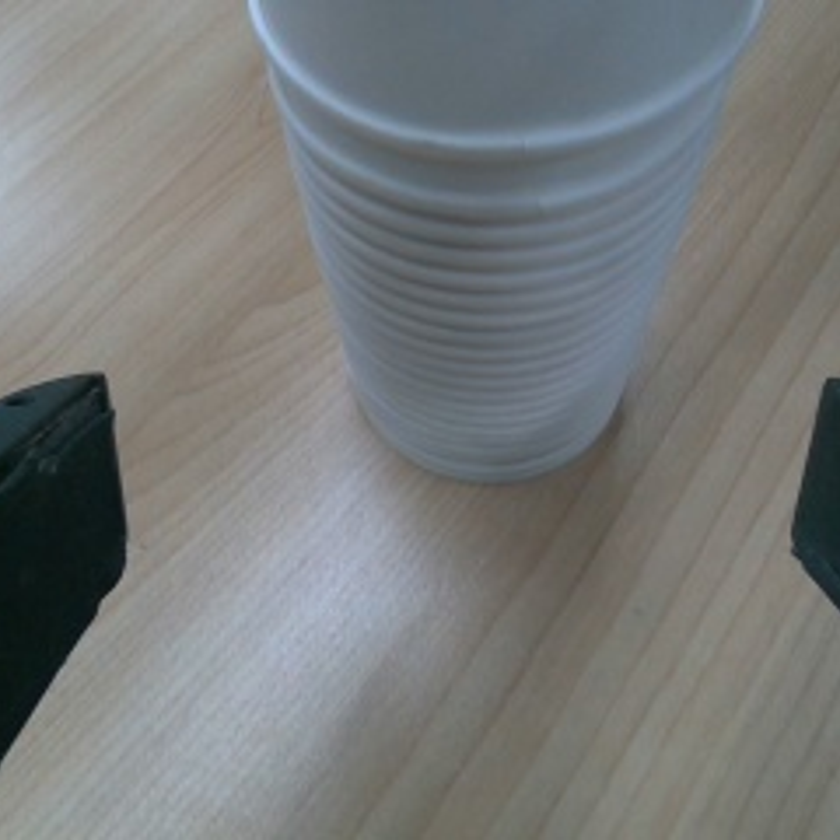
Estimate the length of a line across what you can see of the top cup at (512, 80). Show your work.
Actual span ~ 6.1 cm
Edges: (278, 80), (715, 80)
Span in pixels = 715 - 278 = 437 px
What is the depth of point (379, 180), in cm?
10.8
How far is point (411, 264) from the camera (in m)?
0.12
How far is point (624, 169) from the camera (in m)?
0.10
